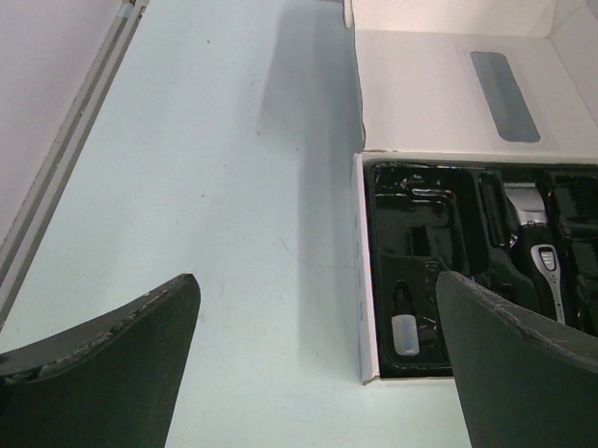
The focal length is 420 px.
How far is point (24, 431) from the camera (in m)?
0.063
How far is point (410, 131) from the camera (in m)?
0.416
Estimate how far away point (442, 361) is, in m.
0.324
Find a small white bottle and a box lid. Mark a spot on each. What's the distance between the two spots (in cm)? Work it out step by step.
Small white bottle: at (404, 327), depth ≈ 33.5 cm
Box lid: at (419, 38), depth ≈ 50.9 cm
Gap across the image ≈ 32.1 cm
Depth gap = 50.9 − 33.5 = 17.4 cm
Straight-line distance = √(gap across the image² + depth gap²) = √(32.1² + 17.4²) = 36.5 cm
